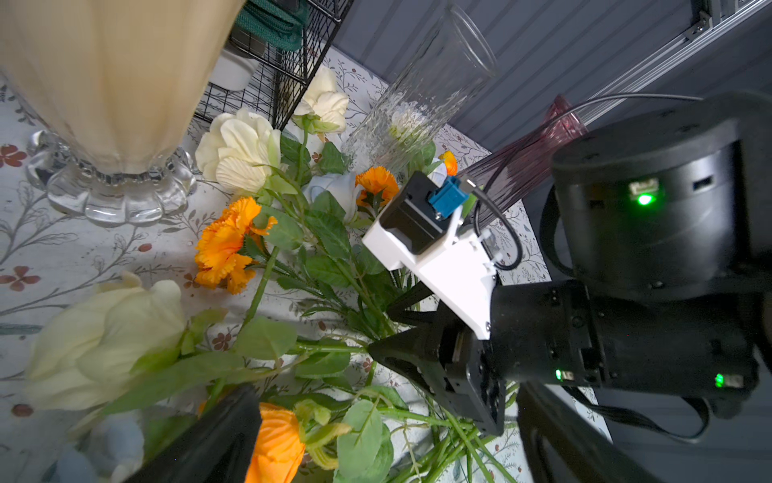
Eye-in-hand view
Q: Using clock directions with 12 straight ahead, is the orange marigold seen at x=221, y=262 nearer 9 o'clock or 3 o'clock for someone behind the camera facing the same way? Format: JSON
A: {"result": "9 o'clock"}
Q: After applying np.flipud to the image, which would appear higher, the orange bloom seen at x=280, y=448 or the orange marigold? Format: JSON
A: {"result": "the orange bloom"}
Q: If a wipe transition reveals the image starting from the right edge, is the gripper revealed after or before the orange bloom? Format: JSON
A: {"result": "before"}
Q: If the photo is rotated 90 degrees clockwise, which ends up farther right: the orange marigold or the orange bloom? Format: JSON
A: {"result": "the orange marigold"}
